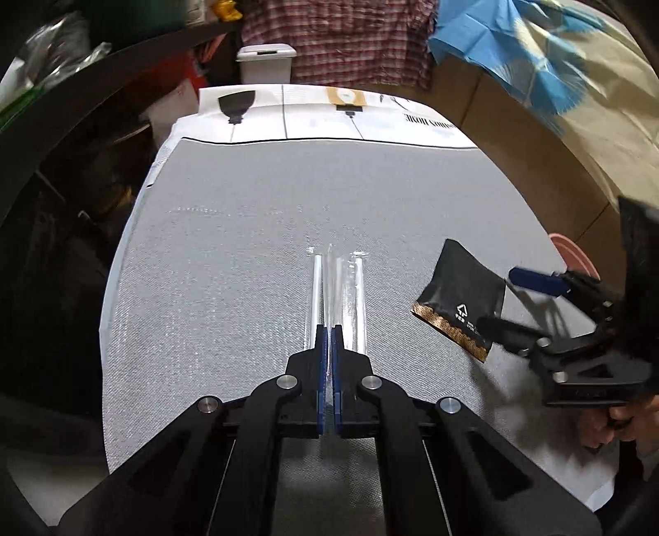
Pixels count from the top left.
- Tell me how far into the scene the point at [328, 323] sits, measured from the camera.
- 15.4 centimeters.
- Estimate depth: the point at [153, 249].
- 15.5 centimeters.
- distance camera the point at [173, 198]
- 18.3 centimeters.
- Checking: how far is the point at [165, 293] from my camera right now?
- 14.4 centimeters.
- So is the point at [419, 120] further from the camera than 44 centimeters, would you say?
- No.
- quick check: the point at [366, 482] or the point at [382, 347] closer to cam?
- The point at [366, 482].
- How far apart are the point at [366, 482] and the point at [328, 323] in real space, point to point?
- 10.1 centimeters.
